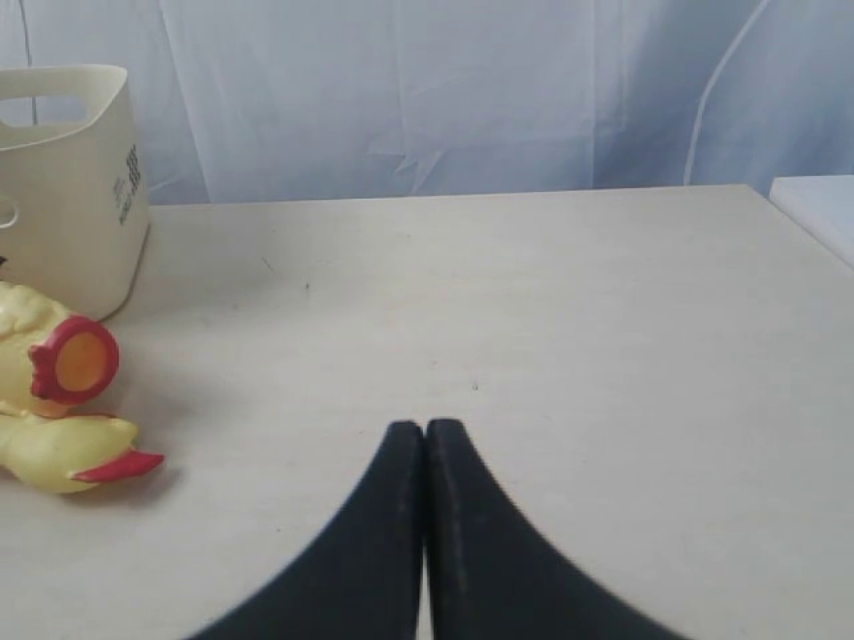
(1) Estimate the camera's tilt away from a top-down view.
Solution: 56 deg.
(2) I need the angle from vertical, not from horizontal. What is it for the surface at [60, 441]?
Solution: 80 deg.
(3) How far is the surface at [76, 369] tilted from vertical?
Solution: 6 deg.
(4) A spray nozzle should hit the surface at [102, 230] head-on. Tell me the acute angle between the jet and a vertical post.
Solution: 85 deg.
